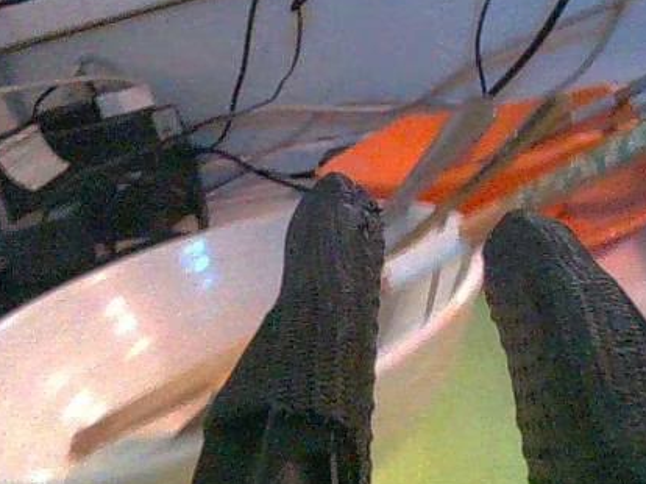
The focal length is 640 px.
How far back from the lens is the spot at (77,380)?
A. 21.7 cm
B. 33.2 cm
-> A
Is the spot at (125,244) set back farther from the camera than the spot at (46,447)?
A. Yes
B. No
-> A
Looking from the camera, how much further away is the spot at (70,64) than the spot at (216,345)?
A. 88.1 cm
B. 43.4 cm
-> B
